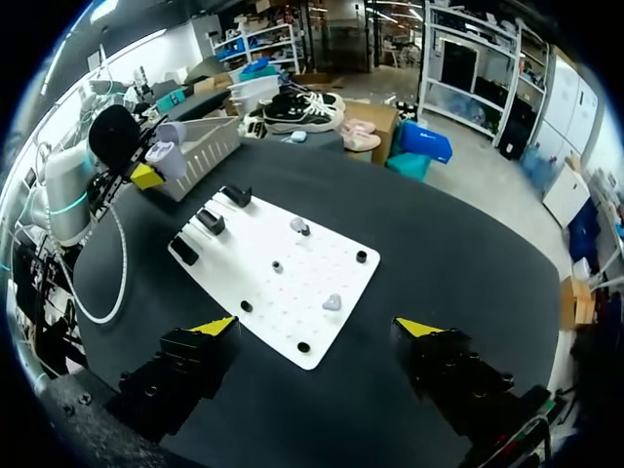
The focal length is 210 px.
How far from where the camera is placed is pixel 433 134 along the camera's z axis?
1030mm

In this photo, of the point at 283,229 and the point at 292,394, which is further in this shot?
the point at 283,229

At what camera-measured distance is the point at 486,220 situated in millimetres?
263

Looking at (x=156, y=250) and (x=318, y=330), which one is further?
(x=156, y=250)

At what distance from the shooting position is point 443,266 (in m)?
0.232

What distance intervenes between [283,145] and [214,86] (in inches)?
81.82

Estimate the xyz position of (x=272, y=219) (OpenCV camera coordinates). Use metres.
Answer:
(-0.063, -0.036, 0.290)

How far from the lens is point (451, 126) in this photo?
1.976m

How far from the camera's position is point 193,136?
514mm

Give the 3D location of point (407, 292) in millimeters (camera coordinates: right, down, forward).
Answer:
(106, 56, 220)

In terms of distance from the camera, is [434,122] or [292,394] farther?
[434,122]

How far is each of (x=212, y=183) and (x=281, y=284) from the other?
0.283 metres

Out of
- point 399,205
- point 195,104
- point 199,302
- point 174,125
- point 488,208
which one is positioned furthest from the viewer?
point 488,208

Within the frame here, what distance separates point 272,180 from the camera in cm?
35.0

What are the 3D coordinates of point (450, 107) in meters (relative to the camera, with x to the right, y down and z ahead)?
(1.836, -1.874, 1.887)

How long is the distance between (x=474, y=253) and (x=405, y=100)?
325.4 cm

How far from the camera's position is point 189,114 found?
3.065ft

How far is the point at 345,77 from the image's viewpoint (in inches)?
128.00

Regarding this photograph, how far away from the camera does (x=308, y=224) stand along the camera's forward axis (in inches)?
10.95

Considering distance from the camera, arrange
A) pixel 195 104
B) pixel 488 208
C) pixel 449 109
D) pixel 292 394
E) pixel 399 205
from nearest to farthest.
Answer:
pixel 292 394 → pixel 399 205 → pixel 195 104 → pixel 488 208 → pixel 449 109

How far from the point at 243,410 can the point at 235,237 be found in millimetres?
230

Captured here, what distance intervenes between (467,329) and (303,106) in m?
0.776

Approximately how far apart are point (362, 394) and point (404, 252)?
179 mm
